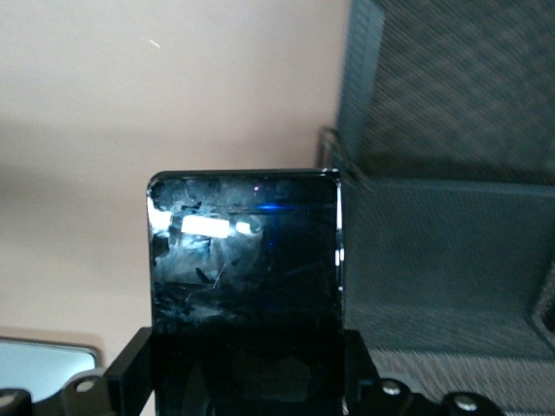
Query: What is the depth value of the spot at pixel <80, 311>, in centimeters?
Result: About 41.7cm.
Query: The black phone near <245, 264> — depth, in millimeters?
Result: About 131mm.
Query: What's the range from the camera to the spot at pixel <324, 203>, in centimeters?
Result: About 12.7cm.
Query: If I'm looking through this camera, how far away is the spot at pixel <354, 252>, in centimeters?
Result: About 37.2cm.
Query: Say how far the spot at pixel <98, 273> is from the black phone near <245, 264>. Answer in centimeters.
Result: About 32.6cm.
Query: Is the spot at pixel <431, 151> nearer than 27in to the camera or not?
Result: Yes.
